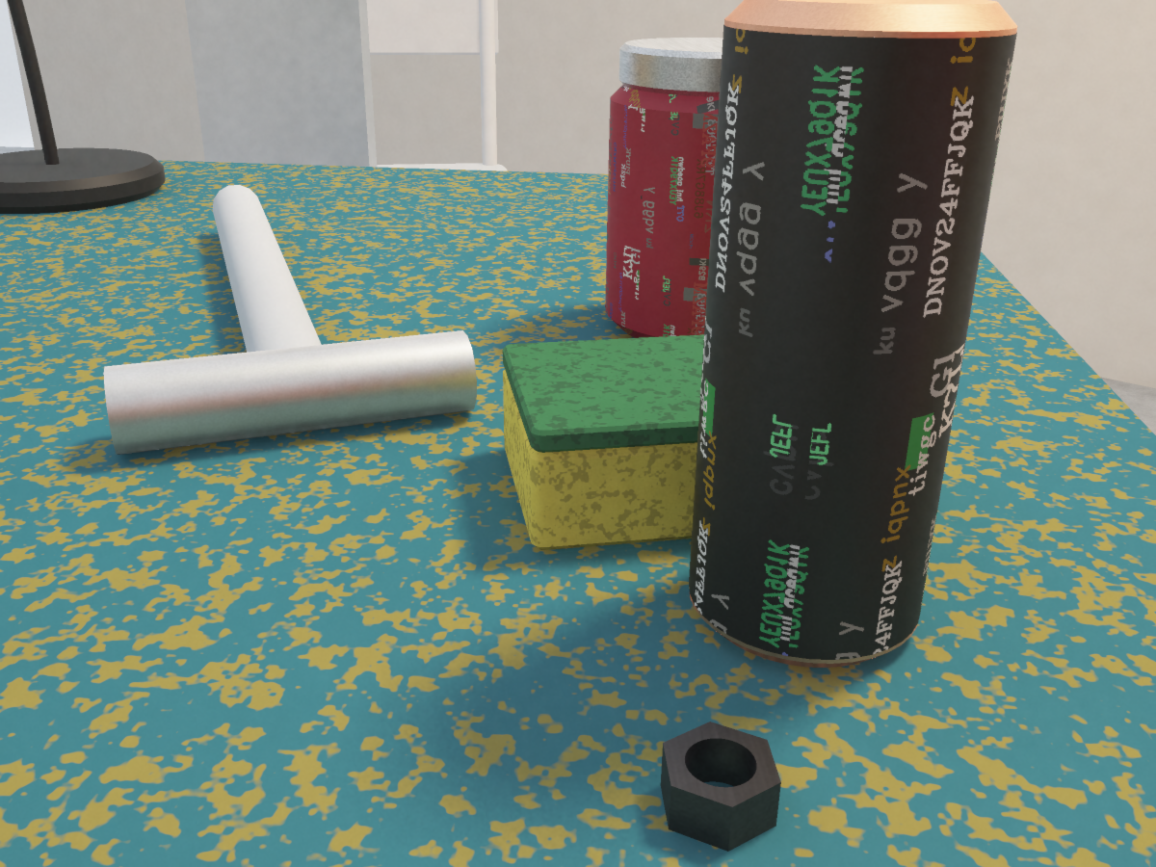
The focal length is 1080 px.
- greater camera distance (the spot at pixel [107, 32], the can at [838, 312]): The spot at pixel [107, 32]
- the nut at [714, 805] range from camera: 184 mm
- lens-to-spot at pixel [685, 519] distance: 281 mm
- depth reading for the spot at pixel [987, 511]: 302 mm
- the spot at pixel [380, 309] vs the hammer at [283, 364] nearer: The hammer at [283, 364]
